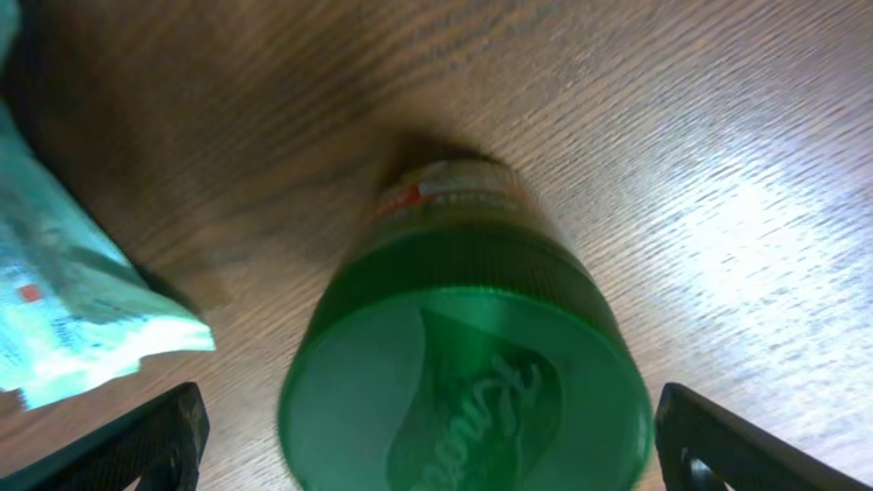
Prompt: If the hand keeps moving straight where it points, how far until the fingertips are level with the pale mint packet?
Response: 41mm

Prompt: Please check if the fingers are aligned to the pale mint packet within 40mm. Answer yes or no.
Response: No

Prompt: Sideways, where's the green-lidded jar compared to the fingertips?
Response: Right 6mm

Prompt: Distance of the green-lidded jar from the lens?
Response: 72mm

